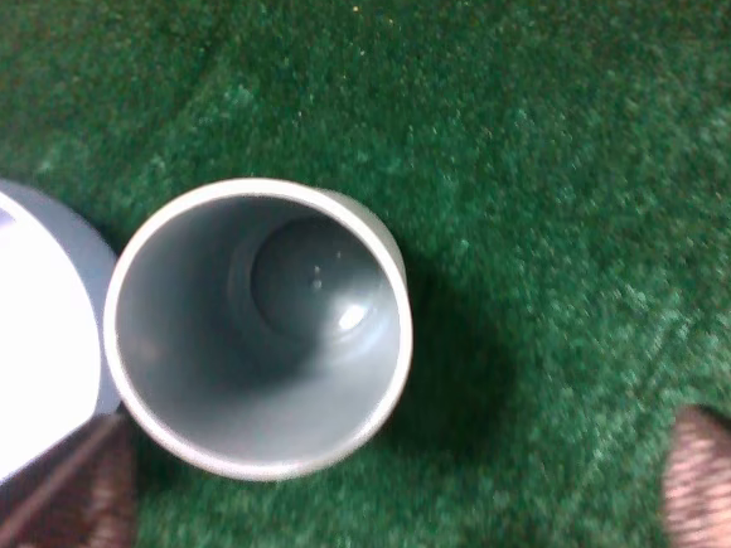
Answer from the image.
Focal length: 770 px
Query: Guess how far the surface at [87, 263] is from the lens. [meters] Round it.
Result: Approximately 0.24 meters
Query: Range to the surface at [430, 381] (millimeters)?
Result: Approximately 285 millimeters
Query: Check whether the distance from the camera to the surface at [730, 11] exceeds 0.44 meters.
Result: No
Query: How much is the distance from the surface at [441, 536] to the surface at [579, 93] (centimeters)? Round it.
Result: Approximately 17 centimeters
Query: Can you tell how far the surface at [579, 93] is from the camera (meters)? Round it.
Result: Approximately 0.27 meters
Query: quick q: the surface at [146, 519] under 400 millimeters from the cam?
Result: Yes
